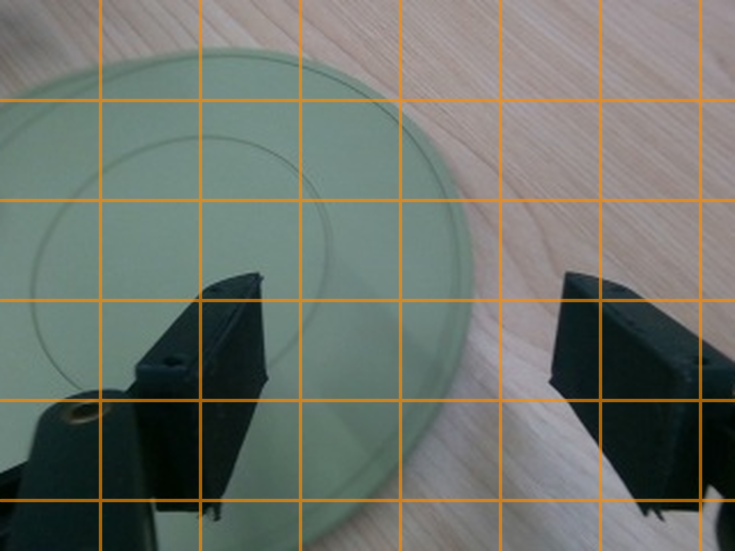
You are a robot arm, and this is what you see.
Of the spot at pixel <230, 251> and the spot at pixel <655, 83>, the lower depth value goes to the spot at pixel <230, 251>.
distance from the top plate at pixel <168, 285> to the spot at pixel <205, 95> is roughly 7.1 cm
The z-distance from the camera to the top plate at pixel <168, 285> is 14.3 cm.
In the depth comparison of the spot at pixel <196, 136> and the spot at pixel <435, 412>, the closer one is the spot at pixel <435, 412>.
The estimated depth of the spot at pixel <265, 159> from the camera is 15.9 cm.
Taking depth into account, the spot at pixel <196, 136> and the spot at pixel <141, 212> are 3.1 cm apart.
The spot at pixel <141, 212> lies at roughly 15.3 cm from the camera.
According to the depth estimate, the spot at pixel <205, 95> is 17.1 cm from the camera.
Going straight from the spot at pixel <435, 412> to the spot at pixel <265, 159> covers 9.3 cm.
